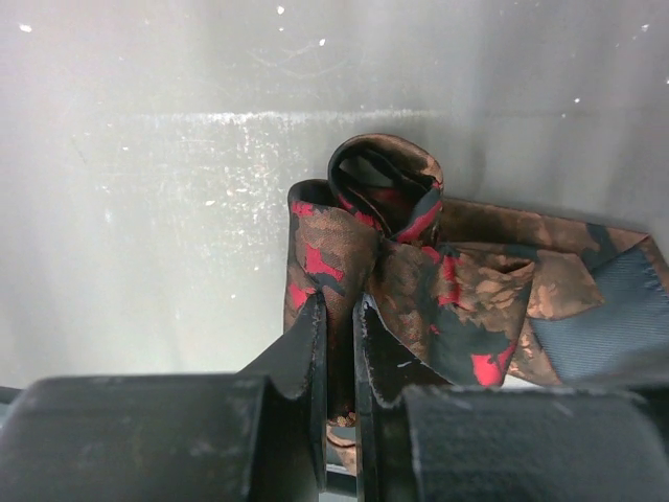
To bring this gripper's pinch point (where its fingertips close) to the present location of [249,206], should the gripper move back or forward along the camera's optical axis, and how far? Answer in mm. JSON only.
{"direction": "forward", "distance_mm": 50}

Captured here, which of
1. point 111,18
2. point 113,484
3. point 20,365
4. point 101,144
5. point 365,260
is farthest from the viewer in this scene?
point 20,365

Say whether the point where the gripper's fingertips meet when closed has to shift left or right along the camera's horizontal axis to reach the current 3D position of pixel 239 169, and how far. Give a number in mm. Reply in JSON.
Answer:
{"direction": "left", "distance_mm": 48}

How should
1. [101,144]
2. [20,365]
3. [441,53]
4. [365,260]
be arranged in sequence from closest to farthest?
[365,260], [441,53], [101,144], [20,365]

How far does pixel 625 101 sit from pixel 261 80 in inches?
5.65

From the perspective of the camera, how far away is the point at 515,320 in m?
0.168

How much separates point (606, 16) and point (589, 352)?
134 millimetres

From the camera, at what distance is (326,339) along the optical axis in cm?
11.9

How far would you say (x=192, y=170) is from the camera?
200 millimetres

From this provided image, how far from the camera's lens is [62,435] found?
0.031 m

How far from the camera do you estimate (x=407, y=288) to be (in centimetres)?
14.5

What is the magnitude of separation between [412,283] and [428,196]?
1.34 inches

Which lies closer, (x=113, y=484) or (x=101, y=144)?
(x=113, y=484)

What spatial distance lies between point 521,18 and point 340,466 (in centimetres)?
24.8

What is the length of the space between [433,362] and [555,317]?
0.187 feet

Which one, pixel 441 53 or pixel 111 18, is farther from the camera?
pixel 111 18

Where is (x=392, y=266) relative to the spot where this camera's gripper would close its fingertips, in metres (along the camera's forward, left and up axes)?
(-0.009, -0.017, 0.014)

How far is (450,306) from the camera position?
16.6 centimetres

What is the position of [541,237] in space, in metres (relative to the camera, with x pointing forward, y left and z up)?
(0.169, -0.084, 0.006)

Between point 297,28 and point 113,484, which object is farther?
point 297,28

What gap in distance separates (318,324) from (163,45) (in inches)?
5.95

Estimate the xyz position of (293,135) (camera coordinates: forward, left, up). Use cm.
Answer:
(18.2, 2.1, 5.2)

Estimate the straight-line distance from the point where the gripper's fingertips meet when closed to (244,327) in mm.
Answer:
97

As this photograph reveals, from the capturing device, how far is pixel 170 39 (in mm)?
180

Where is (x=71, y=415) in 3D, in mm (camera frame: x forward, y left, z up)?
(32, 22, -13)

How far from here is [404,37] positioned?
15.8 cm

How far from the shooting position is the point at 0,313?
270 millimetres
